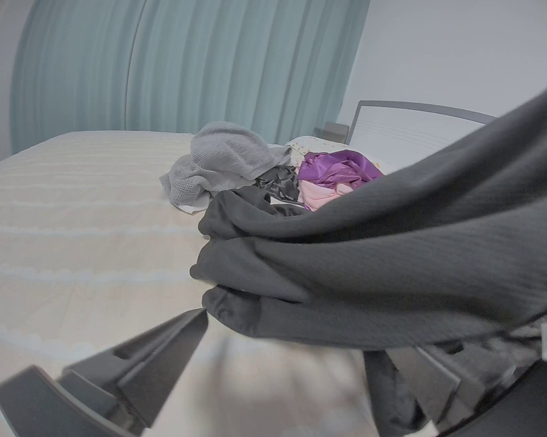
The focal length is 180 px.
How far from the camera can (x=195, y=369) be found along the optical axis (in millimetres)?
98

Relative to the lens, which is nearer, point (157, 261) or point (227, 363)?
point (227, 363)

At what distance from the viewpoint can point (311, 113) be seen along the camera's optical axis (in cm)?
142.1

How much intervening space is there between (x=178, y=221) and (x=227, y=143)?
16.9 cm

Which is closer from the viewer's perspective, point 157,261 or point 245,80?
point 157,261

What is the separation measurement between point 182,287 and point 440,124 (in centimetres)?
102.6

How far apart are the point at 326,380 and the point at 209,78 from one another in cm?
157.7

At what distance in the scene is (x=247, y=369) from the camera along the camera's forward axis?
105 mm

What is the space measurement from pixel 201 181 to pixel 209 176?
28 mm

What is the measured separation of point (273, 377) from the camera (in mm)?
103

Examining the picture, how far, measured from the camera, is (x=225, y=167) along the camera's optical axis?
0.318m

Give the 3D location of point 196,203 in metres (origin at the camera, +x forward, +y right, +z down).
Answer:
(0.272, -0.118, -0.023)

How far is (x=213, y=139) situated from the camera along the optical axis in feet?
1.024

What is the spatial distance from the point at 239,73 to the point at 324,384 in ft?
5.164

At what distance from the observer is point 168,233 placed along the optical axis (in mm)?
213

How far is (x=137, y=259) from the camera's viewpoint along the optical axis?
167 millimetres

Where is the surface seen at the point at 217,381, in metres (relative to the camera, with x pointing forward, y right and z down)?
(0.094, -0.039, 0.108)

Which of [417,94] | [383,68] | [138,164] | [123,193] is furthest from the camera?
[383,68]

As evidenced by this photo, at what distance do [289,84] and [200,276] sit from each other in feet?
5.063

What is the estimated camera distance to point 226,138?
324 mm

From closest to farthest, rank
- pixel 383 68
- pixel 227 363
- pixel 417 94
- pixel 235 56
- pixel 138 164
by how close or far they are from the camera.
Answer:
pixel 227 363, pixel 138 164, pixel 417 94, pixel 383 68, pixel 235 56

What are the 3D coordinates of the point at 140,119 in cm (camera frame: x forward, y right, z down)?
(112.0, -101.3, -74.3)
